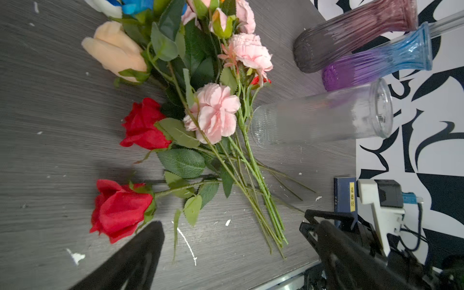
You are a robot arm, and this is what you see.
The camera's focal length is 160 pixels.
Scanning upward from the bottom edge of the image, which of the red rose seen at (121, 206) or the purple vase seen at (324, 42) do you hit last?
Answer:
The purple vase
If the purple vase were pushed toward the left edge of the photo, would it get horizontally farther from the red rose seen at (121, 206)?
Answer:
No
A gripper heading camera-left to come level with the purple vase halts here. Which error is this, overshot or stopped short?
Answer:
Overshot
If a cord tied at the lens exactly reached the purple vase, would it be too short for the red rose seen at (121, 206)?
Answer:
No
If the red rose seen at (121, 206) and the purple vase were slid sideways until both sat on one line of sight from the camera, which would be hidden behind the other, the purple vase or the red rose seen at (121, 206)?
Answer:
The purple vase
